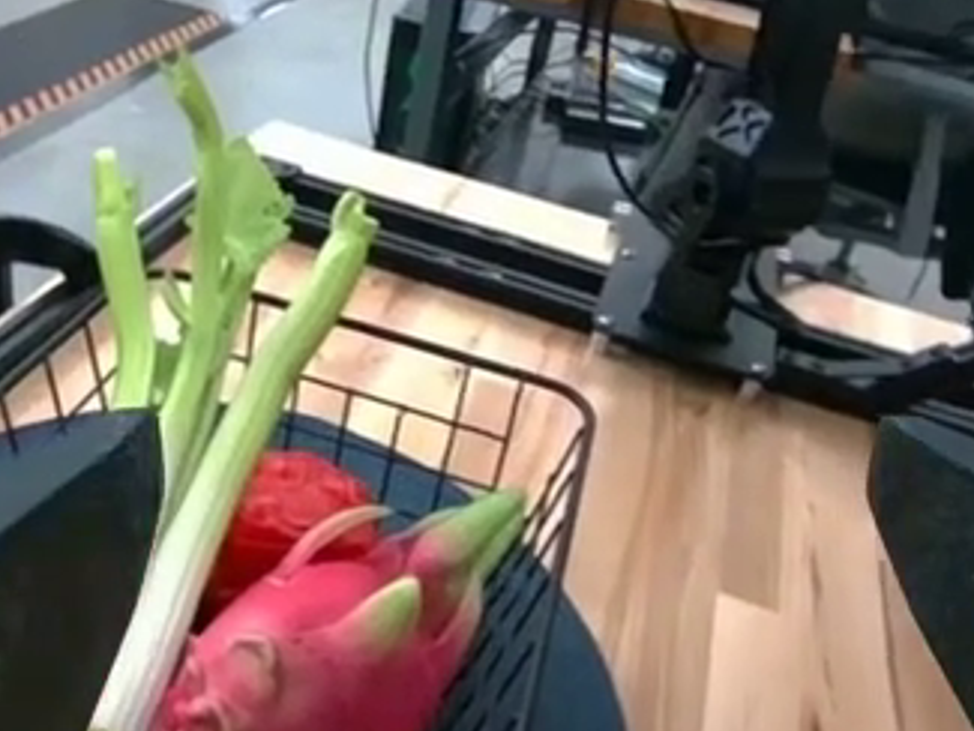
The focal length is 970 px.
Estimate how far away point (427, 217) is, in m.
0.77
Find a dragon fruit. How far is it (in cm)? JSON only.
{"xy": [307, 690], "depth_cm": 33.2}
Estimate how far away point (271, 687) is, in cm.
32.9
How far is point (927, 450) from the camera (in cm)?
9.6
